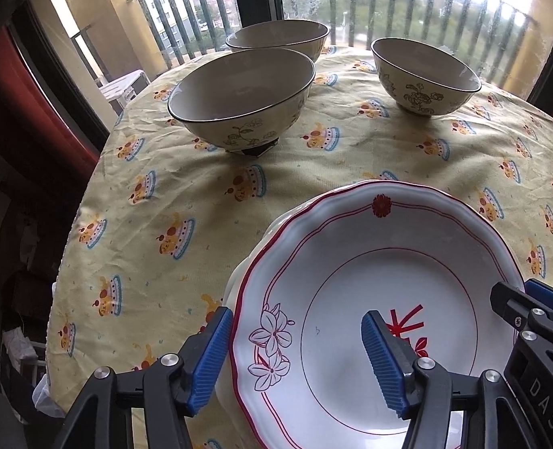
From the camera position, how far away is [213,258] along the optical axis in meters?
0.186

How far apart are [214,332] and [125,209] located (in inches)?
7.84

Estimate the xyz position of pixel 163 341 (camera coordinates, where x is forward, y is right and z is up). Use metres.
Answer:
(0.161, -0.089, -0.088)

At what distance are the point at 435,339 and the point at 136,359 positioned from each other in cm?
22.1

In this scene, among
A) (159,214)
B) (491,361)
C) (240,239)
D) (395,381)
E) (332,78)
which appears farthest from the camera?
(332,78)

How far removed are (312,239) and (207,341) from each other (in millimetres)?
72

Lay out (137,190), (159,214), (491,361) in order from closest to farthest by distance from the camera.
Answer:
(491,361) → (159,214) → (137,190)

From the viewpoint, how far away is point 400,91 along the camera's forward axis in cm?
19.9

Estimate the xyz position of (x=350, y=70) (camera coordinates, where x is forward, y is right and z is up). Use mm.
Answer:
(290, 99, 222)

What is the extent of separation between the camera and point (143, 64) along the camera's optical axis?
67.58 inches

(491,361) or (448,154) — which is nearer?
(491,361)

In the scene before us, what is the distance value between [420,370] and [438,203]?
100 mm

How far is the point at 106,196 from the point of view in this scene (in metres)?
0.240

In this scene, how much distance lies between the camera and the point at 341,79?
0.276 metres

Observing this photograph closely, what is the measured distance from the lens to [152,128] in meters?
0.284

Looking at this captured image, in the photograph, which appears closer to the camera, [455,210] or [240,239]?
[455,210]

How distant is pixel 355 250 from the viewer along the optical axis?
0.133m

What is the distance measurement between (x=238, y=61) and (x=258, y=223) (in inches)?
6.85

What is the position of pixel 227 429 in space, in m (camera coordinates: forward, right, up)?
(0.125, -0.038, -0.140)

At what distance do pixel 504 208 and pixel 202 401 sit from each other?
0.289m

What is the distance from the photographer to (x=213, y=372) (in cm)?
8.2

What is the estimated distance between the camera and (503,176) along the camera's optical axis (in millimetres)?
188
